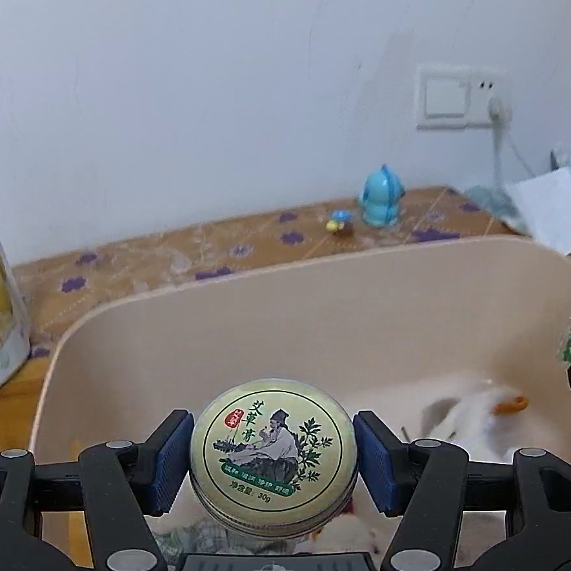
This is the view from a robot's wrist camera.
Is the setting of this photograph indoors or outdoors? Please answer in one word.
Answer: Indoors
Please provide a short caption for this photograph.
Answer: A two-fingered gripper holds a round, illustrated tin above a beige bin beside a white wall.
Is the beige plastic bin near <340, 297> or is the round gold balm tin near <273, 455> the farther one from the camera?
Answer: the beige plastic bin
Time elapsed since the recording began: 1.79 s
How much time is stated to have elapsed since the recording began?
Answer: 1.79 seconds
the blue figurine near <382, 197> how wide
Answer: 1.8 inches
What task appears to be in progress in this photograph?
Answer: A gripper appears to be moving a round tin into or out of a bin.
